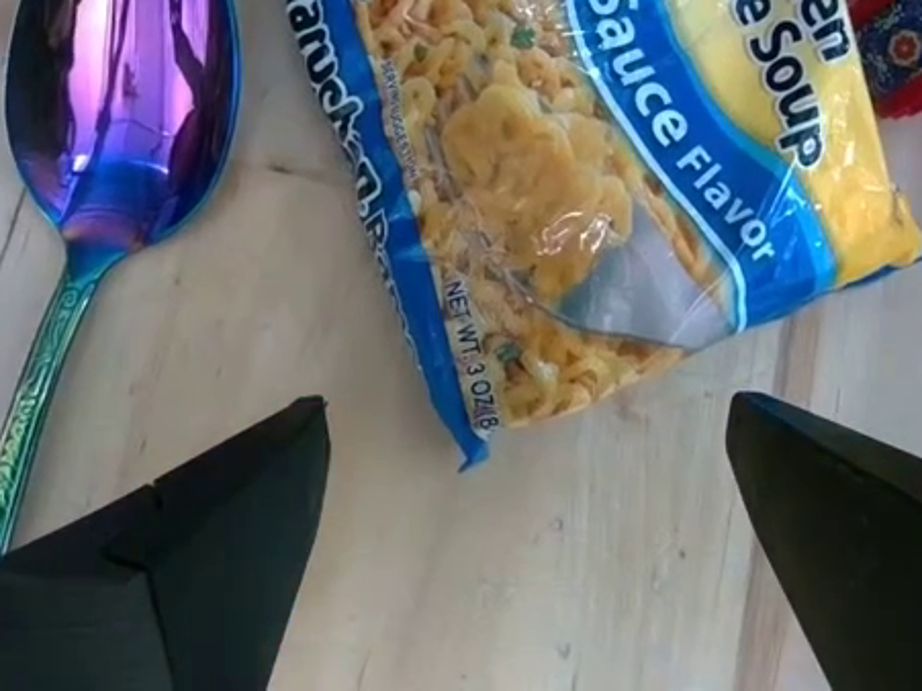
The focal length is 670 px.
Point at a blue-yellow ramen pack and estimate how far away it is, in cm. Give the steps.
Position in the image: (589, 180)
Opposite edges: (361, 215), (852, 33)
Size in pixels = √((852 - 361)² + (215 - 33)²) = 524 px
True size ≈ 9.6 cm
Distance from the camera = focal length × true size / size in pixels = 670 × 9.6 / 524 = 12.3 cm
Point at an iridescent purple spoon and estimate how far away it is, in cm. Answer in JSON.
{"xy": [111, 140], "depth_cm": 11.8}
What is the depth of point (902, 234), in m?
0.130
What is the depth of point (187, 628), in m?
0.064
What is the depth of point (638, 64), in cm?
12.1
